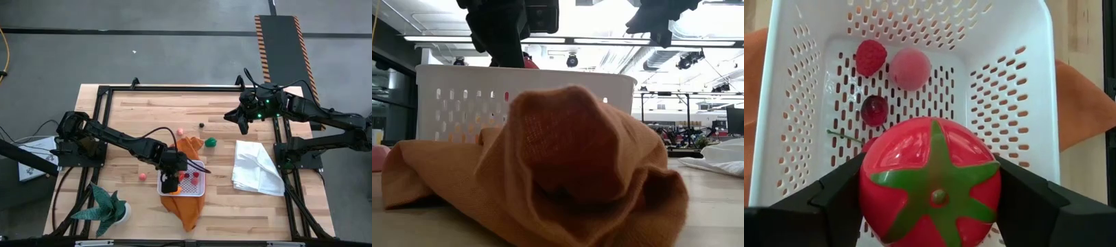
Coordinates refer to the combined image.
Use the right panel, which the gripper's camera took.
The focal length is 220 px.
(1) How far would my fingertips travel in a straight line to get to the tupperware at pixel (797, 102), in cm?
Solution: 8.0
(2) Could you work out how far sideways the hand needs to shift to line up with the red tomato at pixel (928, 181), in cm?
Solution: left by 0.4
